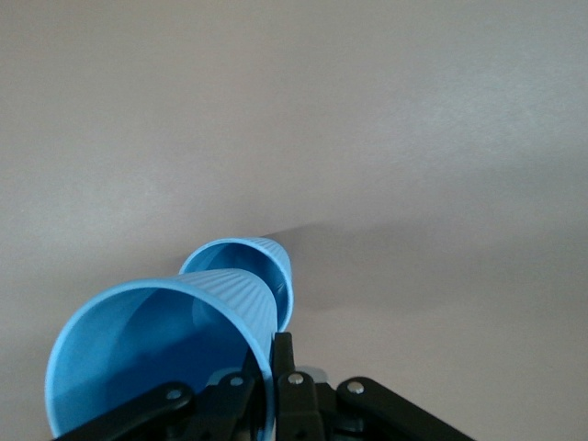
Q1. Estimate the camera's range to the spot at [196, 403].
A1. approximately 110 millimeters

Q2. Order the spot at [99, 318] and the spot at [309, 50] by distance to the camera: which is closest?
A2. the spot at [99, 318]

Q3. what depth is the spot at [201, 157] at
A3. approximately 335 millimeters

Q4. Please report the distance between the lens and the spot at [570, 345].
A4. approximately 320 millimeters

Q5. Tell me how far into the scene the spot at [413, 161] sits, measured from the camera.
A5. approximately 318 millimeters

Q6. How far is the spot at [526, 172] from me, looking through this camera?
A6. approximately 310 millimeters

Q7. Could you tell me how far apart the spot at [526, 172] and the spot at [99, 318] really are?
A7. approximately 338 millimeters

